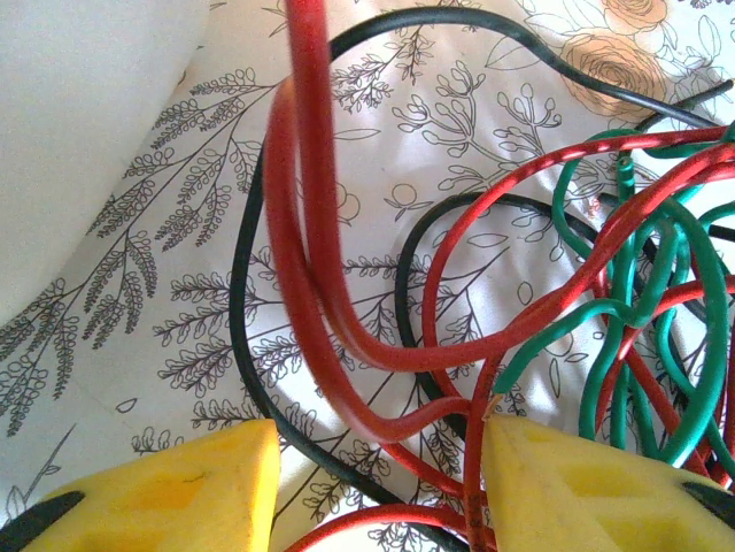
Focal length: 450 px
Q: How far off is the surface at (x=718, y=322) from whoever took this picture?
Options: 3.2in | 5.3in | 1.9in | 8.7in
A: 3.2in
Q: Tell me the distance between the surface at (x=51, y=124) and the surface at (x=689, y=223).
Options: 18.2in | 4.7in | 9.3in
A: 4.7in
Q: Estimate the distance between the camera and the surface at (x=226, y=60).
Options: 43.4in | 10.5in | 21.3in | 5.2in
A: 5.2in
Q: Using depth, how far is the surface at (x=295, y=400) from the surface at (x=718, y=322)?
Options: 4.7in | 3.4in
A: 3.4in
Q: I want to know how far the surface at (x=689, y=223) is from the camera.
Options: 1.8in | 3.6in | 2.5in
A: 3.6in
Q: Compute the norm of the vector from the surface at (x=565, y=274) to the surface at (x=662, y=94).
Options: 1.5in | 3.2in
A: 3.2in
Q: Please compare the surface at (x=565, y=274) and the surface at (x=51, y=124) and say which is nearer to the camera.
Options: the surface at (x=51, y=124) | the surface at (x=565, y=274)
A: the surface at (x=51, y=124)
